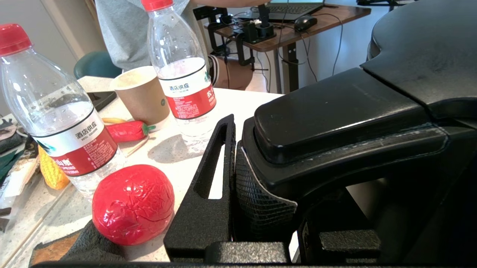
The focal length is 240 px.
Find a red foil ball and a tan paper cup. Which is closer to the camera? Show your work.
Red foil ball: at (132, 204), depth ≈ 22.3 cm
Tan paper cup: at (141, 96), depth ≈ 37.9 cm
Depths: 22.3 < 37.9
Closer to the camera: red foil ball
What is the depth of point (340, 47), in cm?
144.0
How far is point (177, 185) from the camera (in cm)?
31.5
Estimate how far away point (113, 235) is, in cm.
22.5
